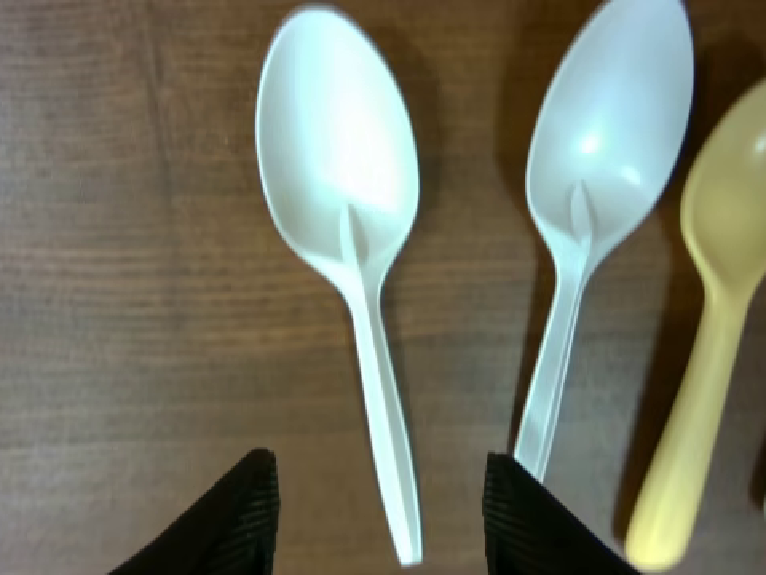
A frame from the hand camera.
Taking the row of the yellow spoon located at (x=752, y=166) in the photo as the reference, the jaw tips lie below it.
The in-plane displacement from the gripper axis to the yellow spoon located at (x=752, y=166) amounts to 0.093 m to the right and 0.045 m up.
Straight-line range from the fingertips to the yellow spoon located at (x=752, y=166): 0.119 m.
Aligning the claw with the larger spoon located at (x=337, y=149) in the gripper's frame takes 0.010 m to the left and 0.050 m up.
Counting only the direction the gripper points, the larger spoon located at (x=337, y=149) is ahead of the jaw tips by 0.050 m.
